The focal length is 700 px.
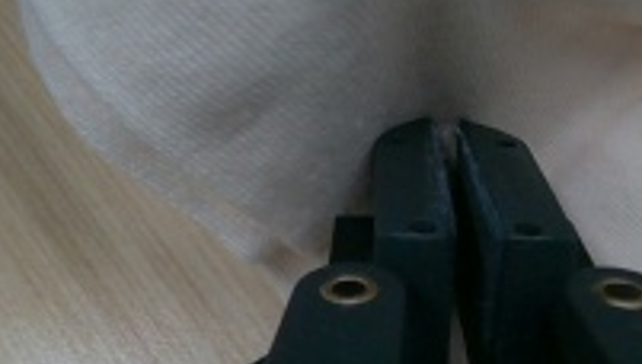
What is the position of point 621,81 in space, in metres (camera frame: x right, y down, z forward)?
(0.046, -0.016, 0.103)

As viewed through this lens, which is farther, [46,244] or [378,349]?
[46,244]

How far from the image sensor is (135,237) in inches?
4.80

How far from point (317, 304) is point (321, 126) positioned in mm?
33

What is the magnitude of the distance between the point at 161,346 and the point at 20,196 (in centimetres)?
4.1

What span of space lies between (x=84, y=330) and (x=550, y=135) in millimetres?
79

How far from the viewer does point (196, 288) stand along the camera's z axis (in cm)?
11.6

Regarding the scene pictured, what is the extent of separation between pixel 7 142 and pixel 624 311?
0.378 feet

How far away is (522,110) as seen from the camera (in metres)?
0.10

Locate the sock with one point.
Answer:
(352,1)

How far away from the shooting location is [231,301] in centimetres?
11.2

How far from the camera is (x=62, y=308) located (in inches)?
4.67

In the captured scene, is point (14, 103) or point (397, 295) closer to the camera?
point (397, 295)

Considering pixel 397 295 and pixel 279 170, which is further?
pixel 279 170

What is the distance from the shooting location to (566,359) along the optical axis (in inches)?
2.64

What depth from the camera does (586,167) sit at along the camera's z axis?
9.9cm

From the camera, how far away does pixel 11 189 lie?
131 mm

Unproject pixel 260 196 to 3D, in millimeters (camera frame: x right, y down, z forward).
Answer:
(-8, 2, 96)
